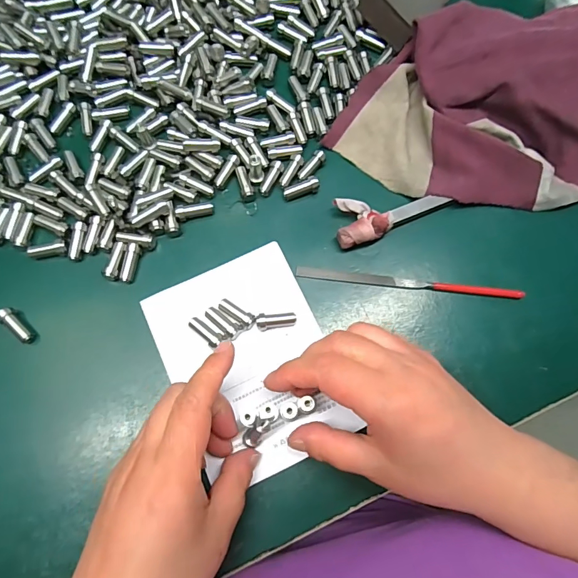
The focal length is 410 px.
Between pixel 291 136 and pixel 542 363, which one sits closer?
pixel 542 363

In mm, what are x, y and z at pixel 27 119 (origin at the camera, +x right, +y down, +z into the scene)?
(-200, -130, 318)

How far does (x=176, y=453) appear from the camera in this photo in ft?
0.637

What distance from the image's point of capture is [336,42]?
0.345 metres

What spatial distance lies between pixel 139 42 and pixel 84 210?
14.7cm

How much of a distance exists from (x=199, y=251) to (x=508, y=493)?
239 mm

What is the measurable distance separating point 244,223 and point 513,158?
201 millimetres

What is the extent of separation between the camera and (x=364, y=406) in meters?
0.206

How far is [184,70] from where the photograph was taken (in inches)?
12.93

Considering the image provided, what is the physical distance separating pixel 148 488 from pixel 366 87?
1.004 feet

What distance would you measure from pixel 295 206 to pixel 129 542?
0.230 m

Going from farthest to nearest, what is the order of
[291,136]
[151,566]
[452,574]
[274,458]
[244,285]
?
[291,136] → [244,285] → [274,458] → [452,574] → [151,566]

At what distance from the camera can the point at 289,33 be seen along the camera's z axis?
0.348 metres

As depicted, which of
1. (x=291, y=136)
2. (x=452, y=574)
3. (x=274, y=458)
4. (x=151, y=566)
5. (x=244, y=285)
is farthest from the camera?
(x=291, y=136)

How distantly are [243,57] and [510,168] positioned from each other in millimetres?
226

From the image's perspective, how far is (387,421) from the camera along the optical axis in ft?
0.662

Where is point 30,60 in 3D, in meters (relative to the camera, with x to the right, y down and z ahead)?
(-0.205, -0.182, 0.330)

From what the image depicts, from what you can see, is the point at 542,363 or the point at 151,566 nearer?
the point at 151,566

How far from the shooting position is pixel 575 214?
1.015 ft

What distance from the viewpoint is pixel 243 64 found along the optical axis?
1.113 ft

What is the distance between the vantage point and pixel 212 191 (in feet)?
1.005

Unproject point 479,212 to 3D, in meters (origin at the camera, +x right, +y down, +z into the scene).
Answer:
(0.143, -0.057, 0.310)

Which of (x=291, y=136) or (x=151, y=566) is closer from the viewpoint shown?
(x=151, y=566)
